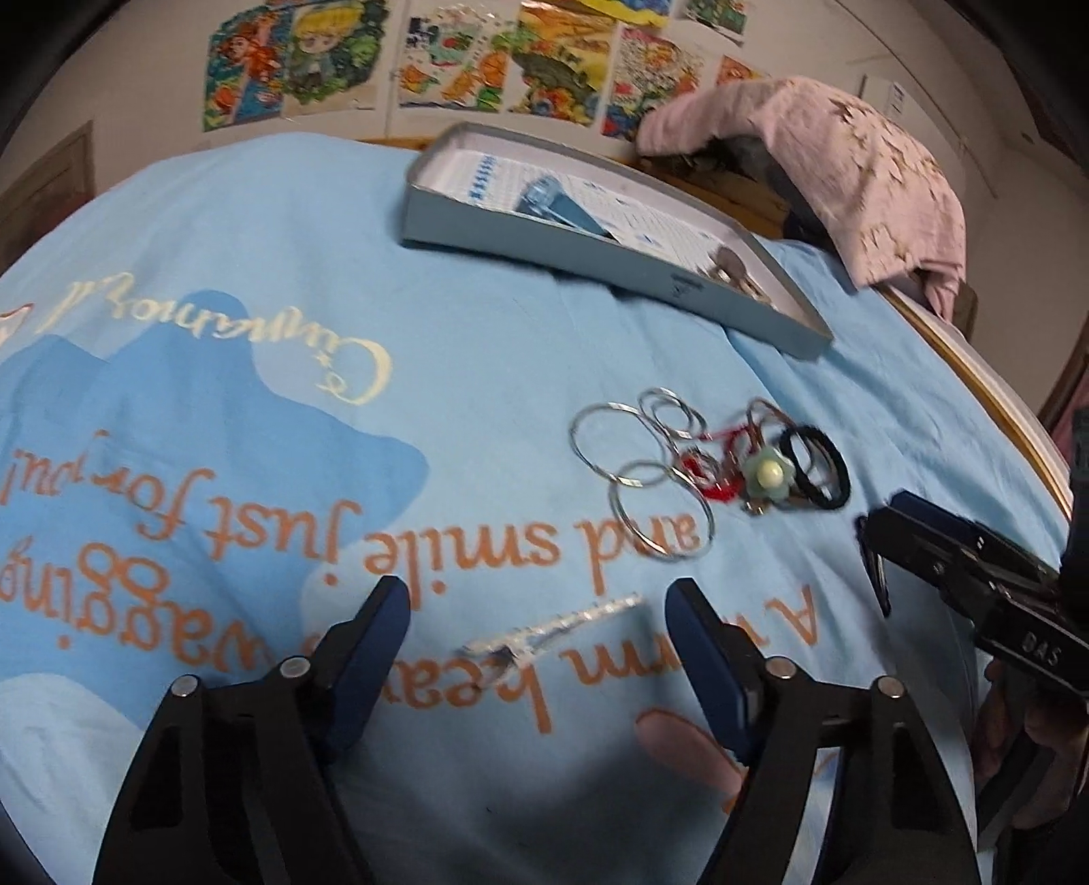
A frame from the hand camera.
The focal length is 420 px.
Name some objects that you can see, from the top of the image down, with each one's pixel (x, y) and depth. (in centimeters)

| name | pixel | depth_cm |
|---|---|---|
| blue plastic object | [546, 199] | 21.9 |
| black hair tie | [813, 437] | 19.2 |
| silver hair clip | [517, 648] | 11.0 |

